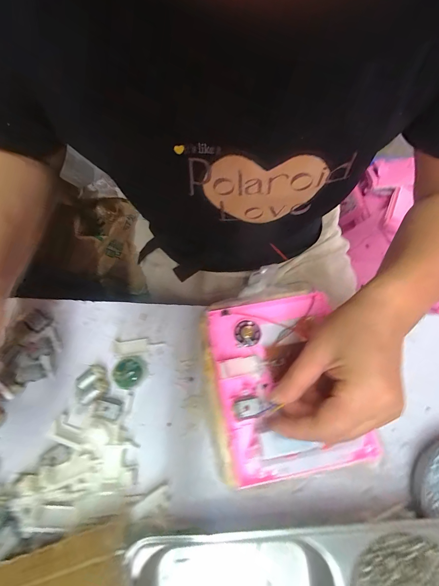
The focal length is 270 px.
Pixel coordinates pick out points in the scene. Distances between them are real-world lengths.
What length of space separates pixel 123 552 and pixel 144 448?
0.259 feet

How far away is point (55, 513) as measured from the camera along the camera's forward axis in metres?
0.243

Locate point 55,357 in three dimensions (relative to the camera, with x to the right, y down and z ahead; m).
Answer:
(-0.189, 0.075, 0.309)

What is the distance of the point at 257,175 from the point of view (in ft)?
0.712

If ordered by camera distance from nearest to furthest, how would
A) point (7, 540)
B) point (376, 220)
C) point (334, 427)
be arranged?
point (334, 427)
point (7, 540)
point (376, 220)

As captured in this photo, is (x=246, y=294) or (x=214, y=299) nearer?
(x=246, y=294)

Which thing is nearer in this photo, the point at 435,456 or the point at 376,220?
the point at 435,456

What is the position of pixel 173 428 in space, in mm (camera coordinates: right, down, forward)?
(-48, 143, 285)

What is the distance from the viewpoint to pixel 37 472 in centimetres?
24.8

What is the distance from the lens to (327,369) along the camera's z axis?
0.667 feet

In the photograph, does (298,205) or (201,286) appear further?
(201,286)

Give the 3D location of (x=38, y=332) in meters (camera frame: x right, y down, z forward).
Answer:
(-0.206, 0.045, 0.307)

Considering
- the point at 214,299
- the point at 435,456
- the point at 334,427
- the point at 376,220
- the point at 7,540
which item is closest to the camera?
the point at 334,427

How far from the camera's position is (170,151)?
65.5cm

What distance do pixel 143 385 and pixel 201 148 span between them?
0.244 metres

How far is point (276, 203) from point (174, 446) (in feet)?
0.862

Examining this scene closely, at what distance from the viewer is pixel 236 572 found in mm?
244

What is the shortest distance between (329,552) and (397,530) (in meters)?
0.065

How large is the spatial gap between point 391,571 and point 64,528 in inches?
10.84

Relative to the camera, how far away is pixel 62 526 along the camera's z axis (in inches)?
9.38

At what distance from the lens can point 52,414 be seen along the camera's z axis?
28.6 cm

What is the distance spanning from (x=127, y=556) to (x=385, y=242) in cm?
76.5

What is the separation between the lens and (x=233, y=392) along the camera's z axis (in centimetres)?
27.2
